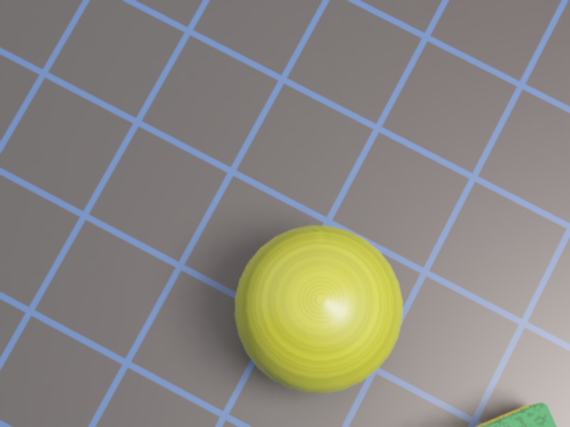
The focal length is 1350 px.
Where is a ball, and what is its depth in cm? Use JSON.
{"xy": [318, 309], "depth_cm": 54.2}
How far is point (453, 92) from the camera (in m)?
0.63
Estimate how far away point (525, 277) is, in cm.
61.7
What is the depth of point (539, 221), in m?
0.62
